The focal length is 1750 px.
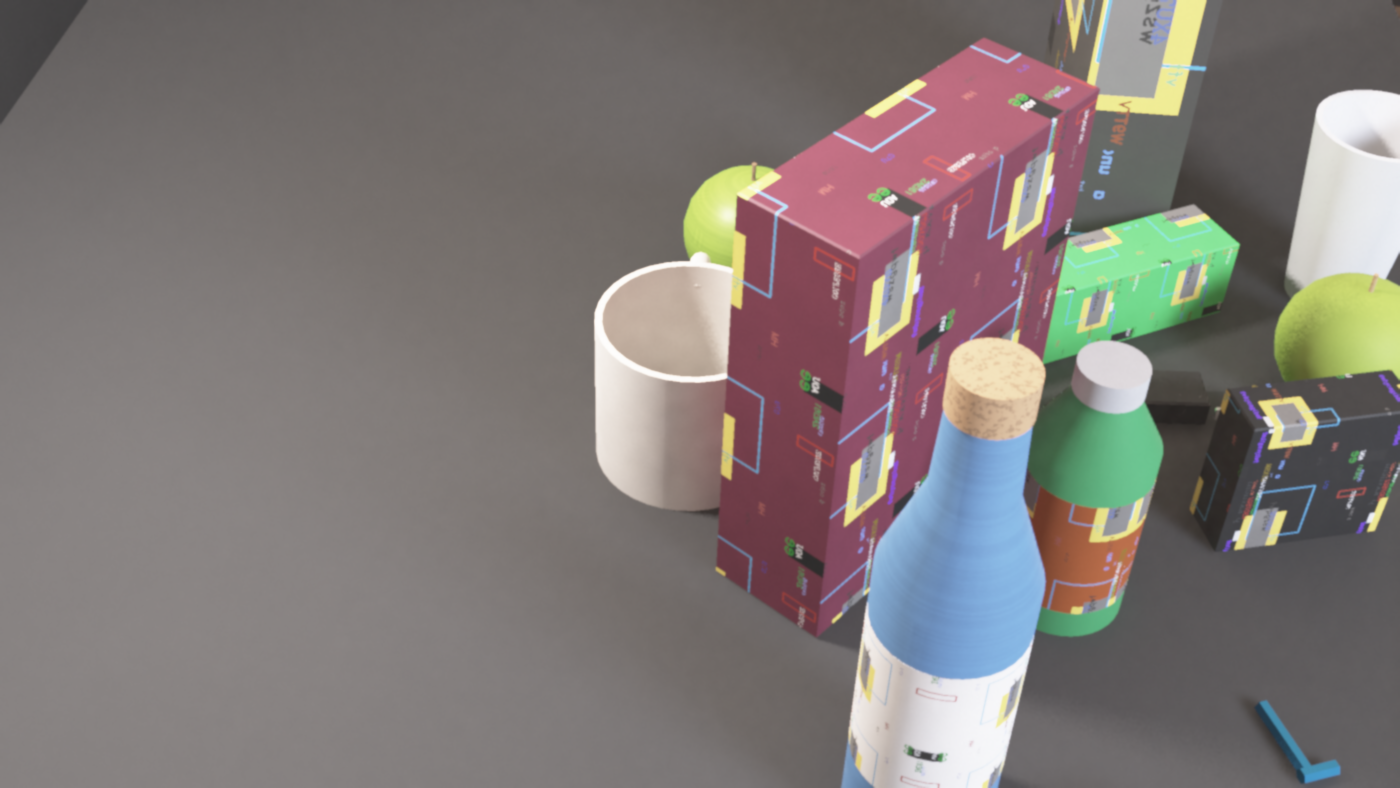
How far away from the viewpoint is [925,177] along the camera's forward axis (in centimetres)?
66.9

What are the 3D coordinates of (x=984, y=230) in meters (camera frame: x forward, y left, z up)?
(0.701, -0.114, 0.066)

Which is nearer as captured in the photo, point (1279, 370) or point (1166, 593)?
point (1166, 593)

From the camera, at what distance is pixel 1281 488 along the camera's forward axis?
792 mm

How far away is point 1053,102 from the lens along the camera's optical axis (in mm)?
712

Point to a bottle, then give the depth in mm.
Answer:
(1091, 486), 713 mm

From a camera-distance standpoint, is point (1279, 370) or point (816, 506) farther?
point (1279, 370)

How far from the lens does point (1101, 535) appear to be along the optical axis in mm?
731

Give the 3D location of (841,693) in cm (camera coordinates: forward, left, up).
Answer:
(74.5, -6.0, -12.8)

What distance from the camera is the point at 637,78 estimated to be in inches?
43.83

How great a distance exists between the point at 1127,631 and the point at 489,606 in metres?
0.283

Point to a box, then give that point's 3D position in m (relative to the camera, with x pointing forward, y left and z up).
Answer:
(1300,460), at (0.782, -0.269, -0.030)

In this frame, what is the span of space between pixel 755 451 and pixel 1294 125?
54.1 cm

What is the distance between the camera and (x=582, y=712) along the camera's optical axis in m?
0.733

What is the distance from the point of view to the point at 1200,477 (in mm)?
819

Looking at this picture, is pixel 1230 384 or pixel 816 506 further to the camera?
pixel 1230 384

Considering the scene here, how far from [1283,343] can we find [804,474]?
0.985 ft

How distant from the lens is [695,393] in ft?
2.543

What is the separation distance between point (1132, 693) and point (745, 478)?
190 mm
